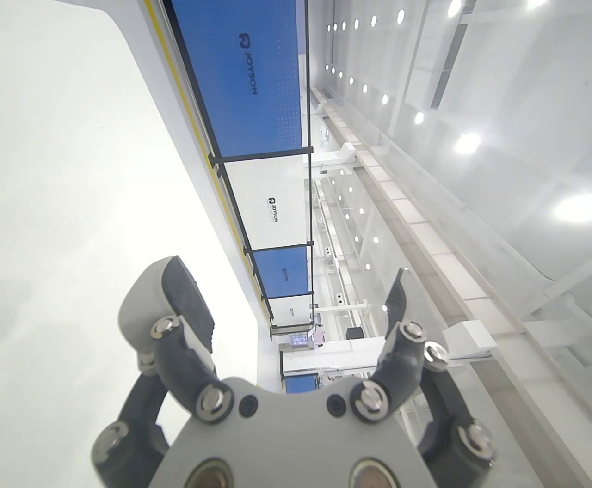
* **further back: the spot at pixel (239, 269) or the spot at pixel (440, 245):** the spot at pixel (440, 245)
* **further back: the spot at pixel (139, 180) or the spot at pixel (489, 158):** the spot at pixel (489, 158)
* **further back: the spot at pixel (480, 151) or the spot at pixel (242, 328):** the spot at pixel (480, 151)
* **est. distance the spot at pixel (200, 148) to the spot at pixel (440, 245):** 4.29 metres
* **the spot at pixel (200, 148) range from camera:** 2.00 metres
